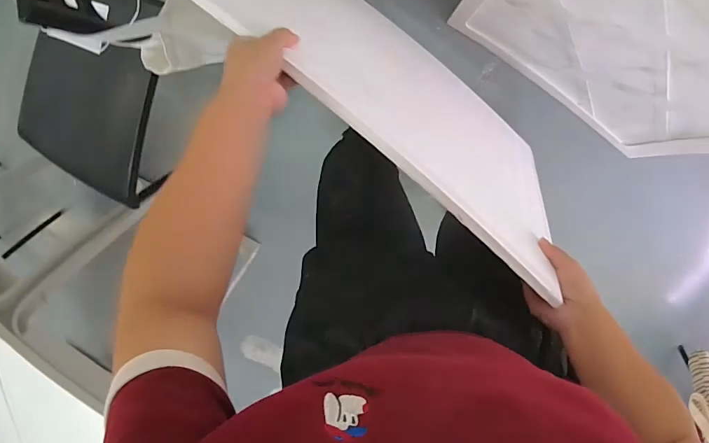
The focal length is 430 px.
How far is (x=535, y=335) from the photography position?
42.8 centimetres

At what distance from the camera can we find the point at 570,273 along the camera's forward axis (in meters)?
0.421

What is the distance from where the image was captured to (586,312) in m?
0.388

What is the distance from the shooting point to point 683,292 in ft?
3.720

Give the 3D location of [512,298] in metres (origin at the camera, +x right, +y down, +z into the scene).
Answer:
(0.176, 0.085, 0.454)

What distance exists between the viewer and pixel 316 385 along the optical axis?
0.227m

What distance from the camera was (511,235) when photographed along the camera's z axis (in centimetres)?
41.8

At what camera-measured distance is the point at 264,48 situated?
35.9 cm

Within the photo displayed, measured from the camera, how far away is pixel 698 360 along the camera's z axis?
97.9 centimetres

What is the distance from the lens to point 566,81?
85.5cm

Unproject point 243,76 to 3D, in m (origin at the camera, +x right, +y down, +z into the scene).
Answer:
(-0.097, -0.124, 0.348)

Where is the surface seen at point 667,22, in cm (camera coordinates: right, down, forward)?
(45.7, -32.6, 47.9)
